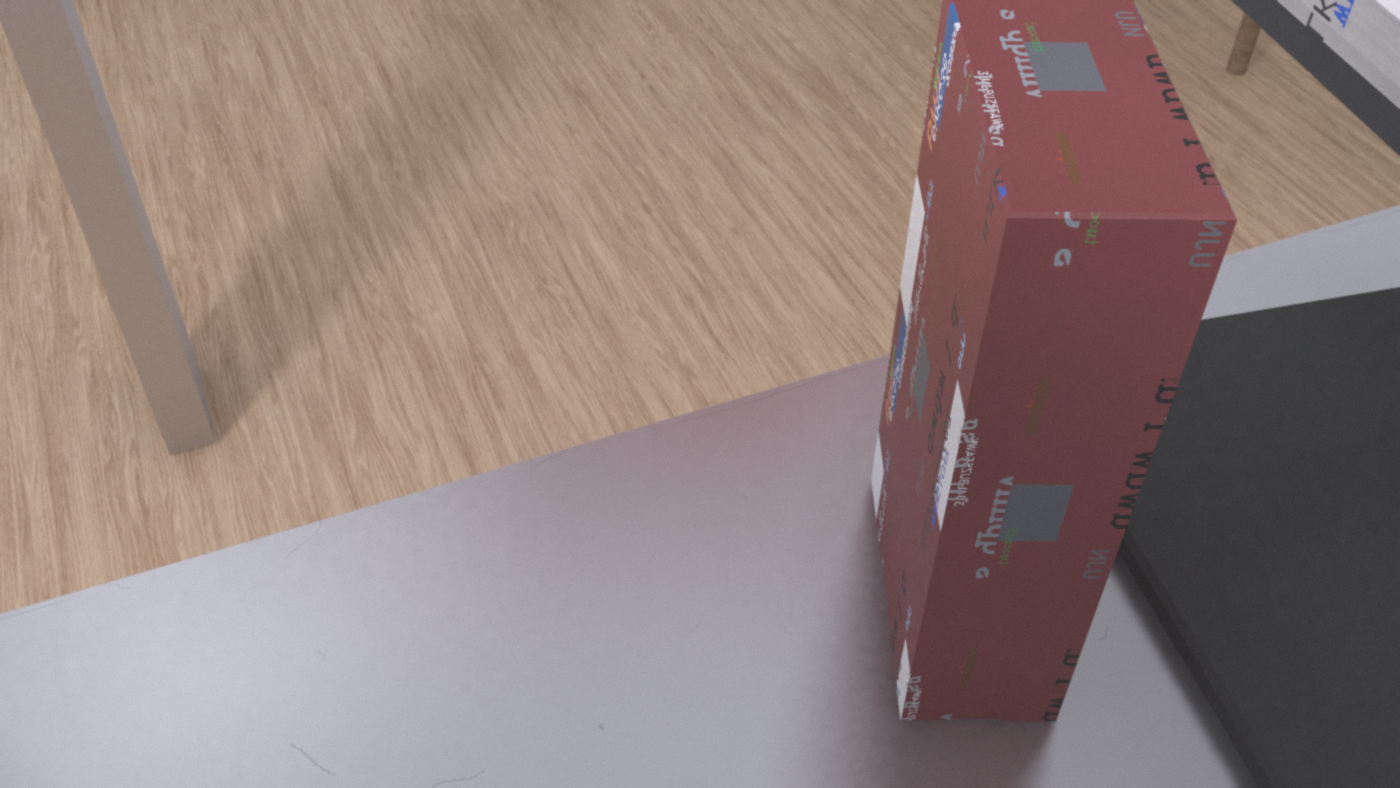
(1) How far is the box at (1033,344) from where the picture was taken?
A) 26cm B) 37cm
Solution: A)
(2) How far is the spot at (1353,427) from where the picture was taken?
A) 8cm B) 13cm C) 24cm D) 42cm
Solution: D)
(3) How far is the spot at (782,672) from where the picture was taken?
A) 73cm B) 36cm C) 150cm
Solution: B)
(4) How far is the spot at (1051,583) from where the picture was taken?
A) 16cm B) 31cm
Solution: B)
(5) How far is the spot at (1104,373) from where the picture was taken?
A) 26cm B) 15cm C) 45cm D) 9cm
Solution: A)
(6) How far is the spot at (128,543) from where the picture was taken?
A) 196cm B) 128cm
Solution: B)
(7) Which of these is closer to the viewer: the spot at (1202,349) or the spot at (504,347)?
A) the spot at (504,347) B) the spot at (1202,349)
Solution: B)
